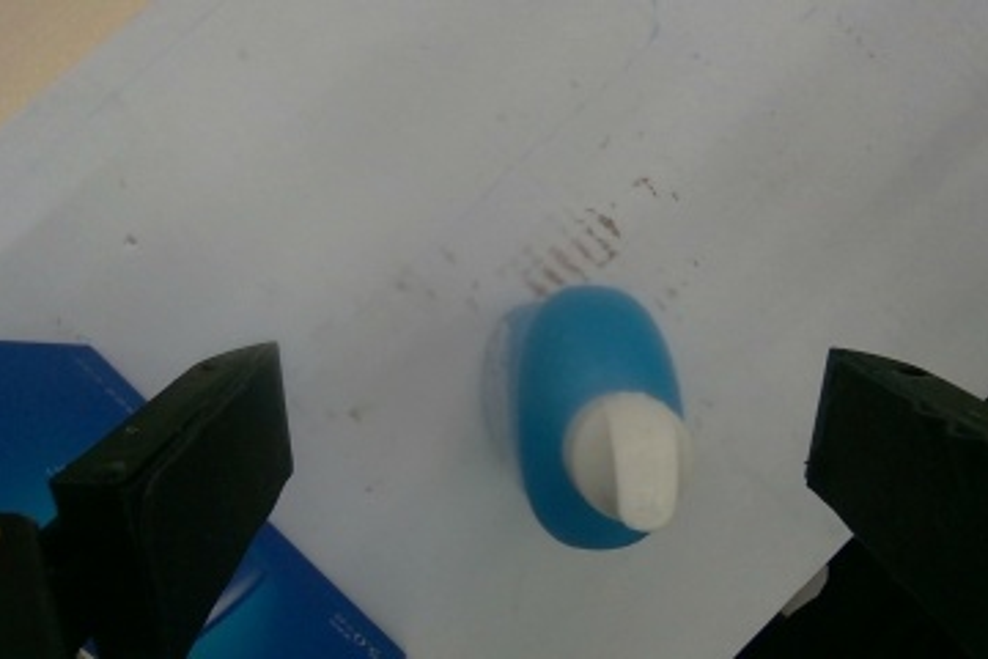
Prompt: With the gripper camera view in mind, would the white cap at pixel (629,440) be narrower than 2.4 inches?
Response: yes

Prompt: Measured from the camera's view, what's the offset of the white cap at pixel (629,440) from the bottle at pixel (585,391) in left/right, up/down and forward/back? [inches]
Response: 0.3 to the right; 0.4 down; 0.7 back

